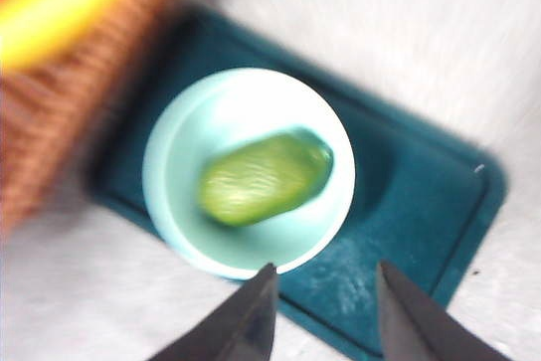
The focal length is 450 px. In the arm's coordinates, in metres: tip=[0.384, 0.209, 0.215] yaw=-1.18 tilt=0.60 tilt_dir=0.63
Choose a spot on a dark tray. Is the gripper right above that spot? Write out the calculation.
Dark tray: at (429, 196)
Going straight down, the gripper lands at: (368, 271)
Offset right in the image ≈ 0.042 m
Offset up in the image ≈ 0.050 m
Image right, in the arm's axes = (cos(yaw), sin(yaw)) = (cos(-1.18), sin(-1.18)) = (0.381, -0.925)
Image up, in the arm's axes = (-sin(yaw), cos(yaw)) = (0.925, 0.381)
Move = offset right × image right + offset up × image up = 0.042 × (0.381, -0.925) + 0.050 × (0.925, 0.381) = (0.062, -0.020) m
Target = tip + move = (0.384, 0.209) + (0.062, -0.020) = (0.446, 0.189) m
Length of the move = √(0.062² + (-0.020)²) = 0.065 m
Lined up (within 0.02 m)? 0.065 ≥ 0.02, so no
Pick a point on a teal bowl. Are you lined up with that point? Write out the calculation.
Teal bowl: at (234, 106)
Going straight down, the gripper lands at: (368, 271)
Offset right in the image ≈ -0.081 m
Offset up in the image ≈ 0.102 m
Image right, in the arm's axes = (cos(yaw), sin(yaw)) = (cos(-1.18), sin(-1.18)) = (0.381, -0.925)
Image up, in the arm's axes = (-sin(yaw), cos(yaw)) = (0.925, 0.381)
Move = offset right × image right + offset up × image up = -0.081 × (0.381, -0.925) + 0.102 × (0.925, 0.381) = (0.063, 0.114) m
Target = tip + move = (0.384, 0.209) + (0.063, 0.114) = (0.447, 0.323) m
Length of the move = √(0.063² + 0.114²) = 0.130 m
Lined up (within 0.02 m)? 0.130 ≥ 0.02, so no
